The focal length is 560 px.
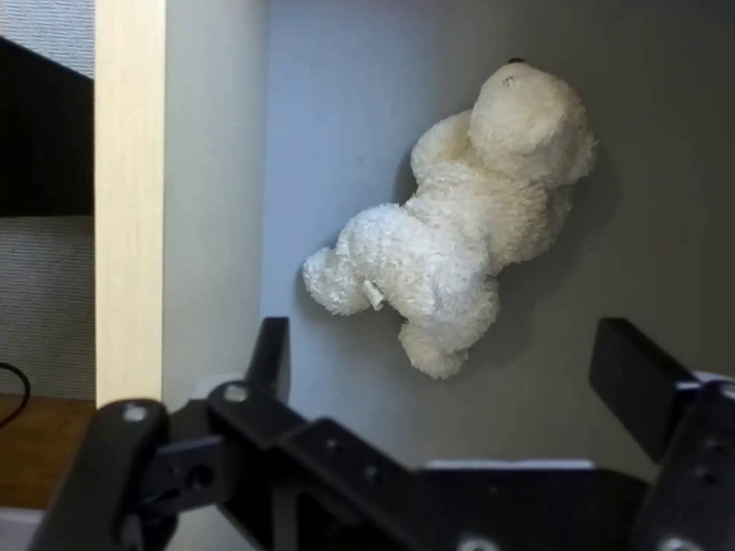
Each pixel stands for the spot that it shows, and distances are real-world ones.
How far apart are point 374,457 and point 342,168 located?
0.310m

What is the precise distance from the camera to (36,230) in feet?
3.175

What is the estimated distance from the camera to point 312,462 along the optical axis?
0.087 m

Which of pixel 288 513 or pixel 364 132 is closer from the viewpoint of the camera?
pixel 288 513

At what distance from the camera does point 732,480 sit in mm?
87

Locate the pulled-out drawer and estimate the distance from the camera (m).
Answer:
(129, 190), 0.206 m

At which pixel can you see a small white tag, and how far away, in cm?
(373,295), 33.9 cm

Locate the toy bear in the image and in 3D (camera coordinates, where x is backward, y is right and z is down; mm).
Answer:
(449, 230), at (-315, 45, -25)

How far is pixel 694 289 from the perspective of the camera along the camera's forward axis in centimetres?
38.5

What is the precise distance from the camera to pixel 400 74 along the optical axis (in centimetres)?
37.2

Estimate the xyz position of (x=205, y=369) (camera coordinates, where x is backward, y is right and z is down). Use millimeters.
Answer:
(-278, -82, 47)

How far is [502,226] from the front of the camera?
1.040ft

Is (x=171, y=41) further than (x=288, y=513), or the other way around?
(x=171, y=41)

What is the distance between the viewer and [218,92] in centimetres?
26.8

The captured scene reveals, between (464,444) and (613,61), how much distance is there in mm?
272

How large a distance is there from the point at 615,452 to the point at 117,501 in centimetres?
39.2

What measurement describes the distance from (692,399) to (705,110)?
31.5cm

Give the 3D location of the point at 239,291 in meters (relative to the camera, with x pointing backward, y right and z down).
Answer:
(-0.334, -0.078, 0.009)

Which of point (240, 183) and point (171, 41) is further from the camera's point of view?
point (240, 183)

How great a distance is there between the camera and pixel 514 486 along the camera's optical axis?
9.3cm
